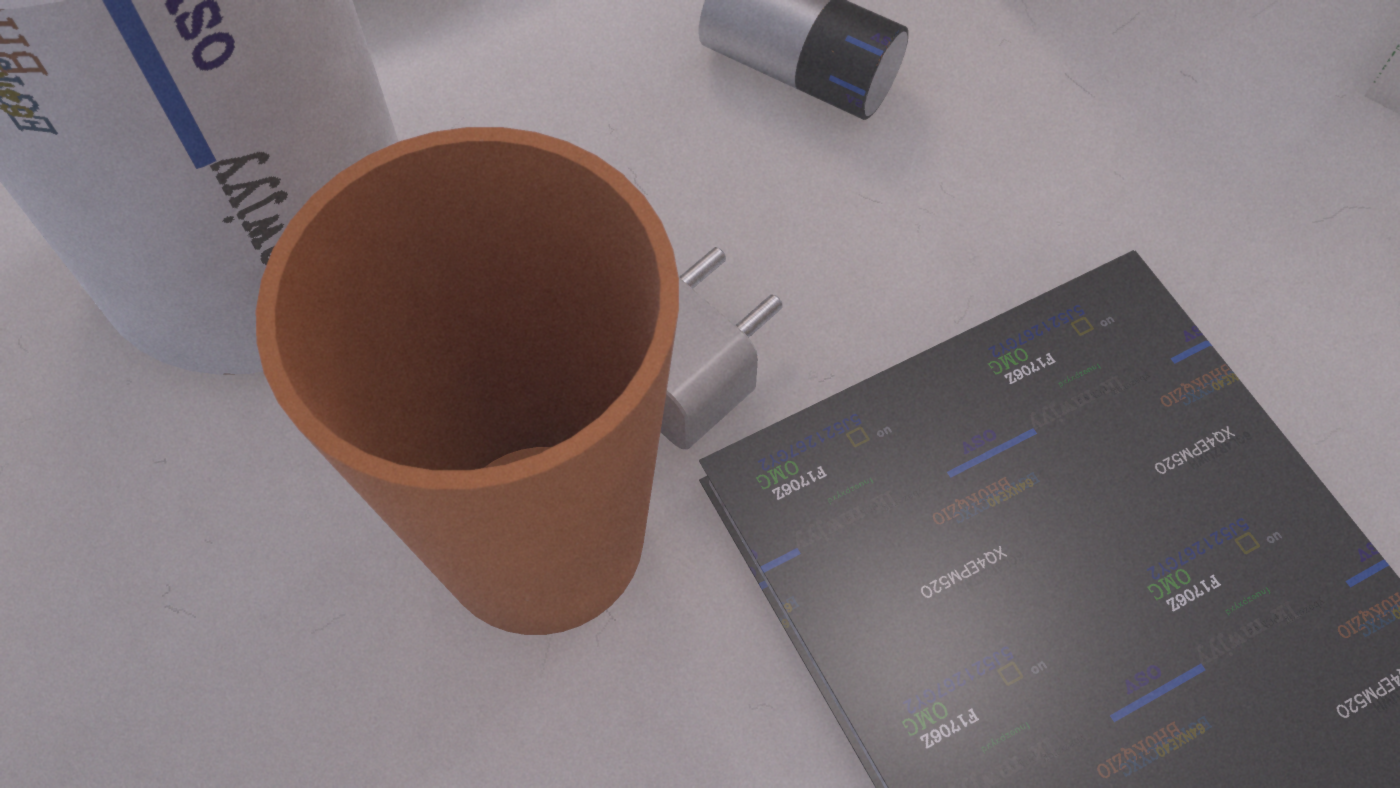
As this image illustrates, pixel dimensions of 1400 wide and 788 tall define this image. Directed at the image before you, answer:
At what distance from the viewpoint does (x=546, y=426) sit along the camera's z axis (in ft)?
1.003

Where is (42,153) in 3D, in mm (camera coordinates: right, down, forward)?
(-120, -44, 245)

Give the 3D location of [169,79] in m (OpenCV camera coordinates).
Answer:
(-0.093, -0.055, 0.234)

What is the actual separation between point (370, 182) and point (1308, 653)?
0.694 ft

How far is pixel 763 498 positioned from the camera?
11.75 inches

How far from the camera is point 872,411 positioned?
0.308m

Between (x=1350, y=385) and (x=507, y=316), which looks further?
(x=1350, y=385)

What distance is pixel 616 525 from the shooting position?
24.9 centimetres

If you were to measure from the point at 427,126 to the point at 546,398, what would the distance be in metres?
0.106

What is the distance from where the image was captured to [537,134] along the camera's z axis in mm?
228

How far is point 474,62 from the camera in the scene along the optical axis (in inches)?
14.62

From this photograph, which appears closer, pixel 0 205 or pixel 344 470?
pixel 344 470

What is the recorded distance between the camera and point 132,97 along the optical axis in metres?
0.234

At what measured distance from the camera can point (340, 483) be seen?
0.314 m

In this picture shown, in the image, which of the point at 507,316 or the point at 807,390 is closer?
the point at 507,316

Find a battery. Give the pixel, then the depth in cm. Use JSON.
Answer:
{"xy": [811, 46], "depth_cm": 34.5}

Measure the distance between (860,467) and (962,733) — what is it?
0.203 feet

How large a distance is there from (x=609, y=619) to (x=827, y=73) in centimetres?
15.0
